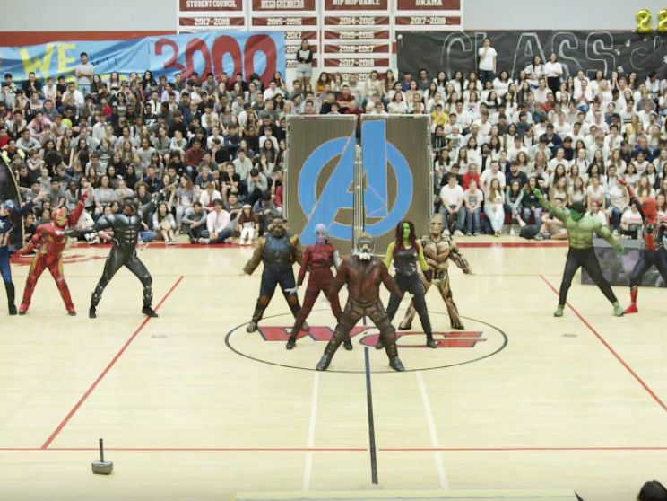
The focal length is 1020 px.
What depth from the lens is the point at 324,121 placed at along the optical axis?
70.2 ft

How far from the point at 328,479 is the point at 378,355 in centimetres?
464

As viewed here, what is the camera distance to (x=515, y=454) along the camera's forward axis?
1024 centimetres

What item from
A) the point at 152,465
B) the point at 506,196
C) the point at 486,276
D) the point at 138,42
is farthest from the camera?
the point at 138,42

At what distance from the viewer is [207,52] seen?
29853 millimetres

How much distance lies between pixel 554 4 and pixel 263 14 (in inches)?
366

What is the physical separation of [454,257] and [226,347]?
3611 mm

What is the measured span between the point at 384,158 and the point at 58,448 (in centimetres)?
1234

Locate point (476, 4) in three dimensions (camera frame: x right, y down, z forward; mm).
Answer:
(4533, -7801, 32392)

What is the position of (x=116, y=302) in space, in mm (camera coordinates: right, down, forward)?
(-3751, 890, 17697)

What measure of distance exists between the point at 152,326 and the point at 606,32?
18.7m

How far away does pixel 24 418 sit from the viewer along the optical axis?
1146cm

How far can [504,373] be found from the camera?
13142 millimetres

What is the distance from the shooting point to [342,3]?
30.6 m

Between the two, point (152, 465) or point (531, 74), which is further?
point (531, 74)

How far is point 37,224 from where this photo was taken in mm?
24059

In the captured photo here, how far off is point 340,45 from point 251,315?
15838 millimetres

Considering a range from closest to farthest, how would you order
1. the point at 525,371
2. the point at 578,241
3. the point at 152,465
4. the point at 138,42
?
the point at 152,465 < the point at 525,371 < the point at 578,241 < the point at 138,42

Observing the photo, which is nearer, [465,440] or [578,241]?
[465,440]

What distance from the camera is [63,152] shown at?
25948 mm

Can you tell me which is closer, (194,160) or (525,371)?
(525,371)

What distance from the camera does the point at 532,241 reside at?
79.6ft

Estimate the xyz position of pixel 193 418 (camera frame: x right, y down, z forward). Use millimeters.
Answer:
(-1567, 1878, 11447)
